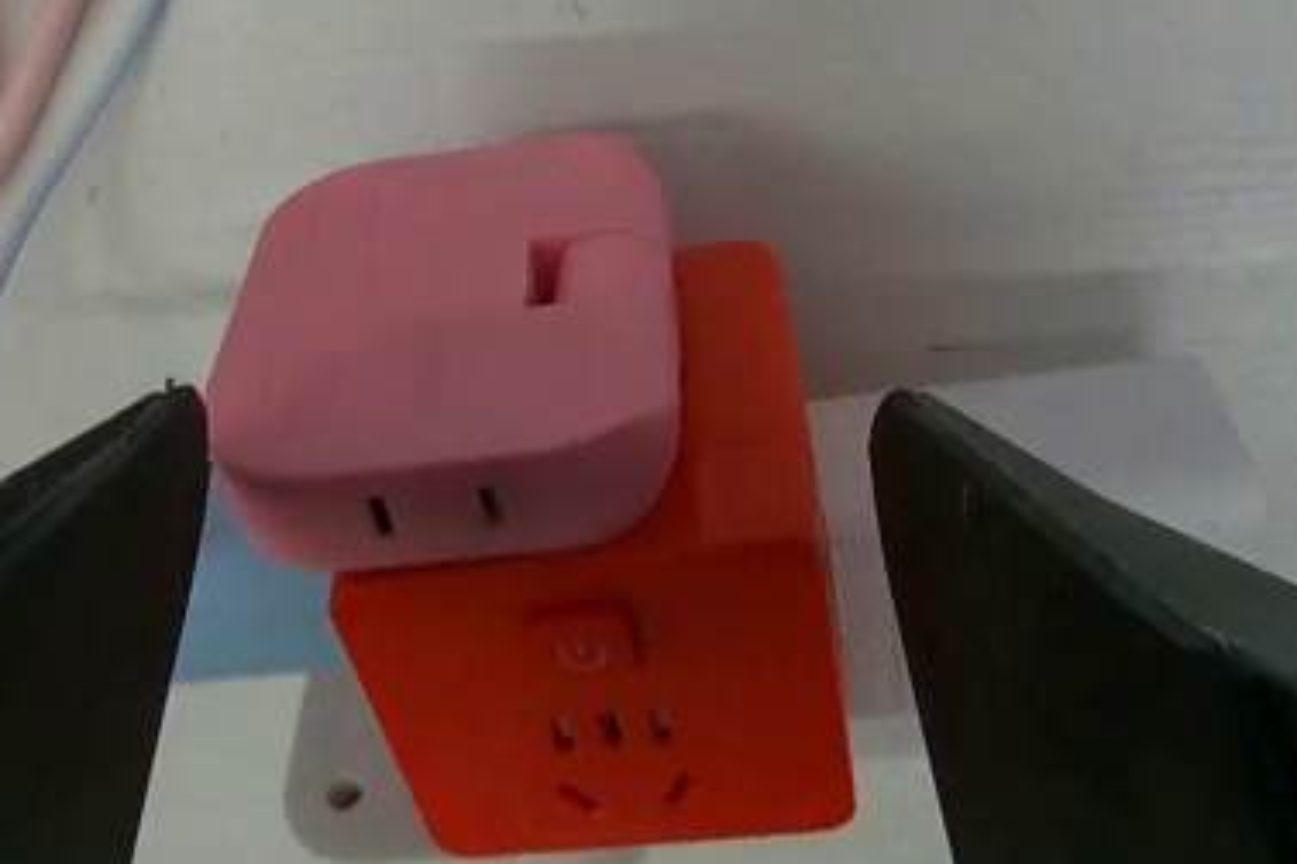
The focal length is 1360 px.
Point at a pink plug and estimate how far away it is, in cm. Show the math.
Position in the image: (442, 387)
Edges: (210, 381), (675, 329)
Size in pixels = sqrt((675 - 210)^2 + (381 - 329)^2) = 468 px
Physical size: about 5.6 cm
Distance from the camera = focal length * physical size / size in pixels = 1360 * 5.6 / 468 = 16.3 cm
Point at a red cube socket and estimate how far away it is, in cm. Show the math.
Position in the image: (627, 690)
Edges: (335, 587), (824, 531)
Size in pixels = sqrt((824 - 335)^2 + (587 - 531)^2) = 492 px
Physical size: about 5.6 cm
Distance from the camera = focal length * physical size / size in pixels = 1360 * 5.6 / 492 = 15.5 cm
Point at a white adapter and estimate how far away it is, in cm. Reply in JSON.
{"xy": [352, 810], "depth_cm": 20.2}
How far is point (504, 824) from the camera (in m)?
0.180
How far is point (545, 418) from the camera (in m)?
0.148
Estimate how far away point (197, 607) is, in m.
0.179
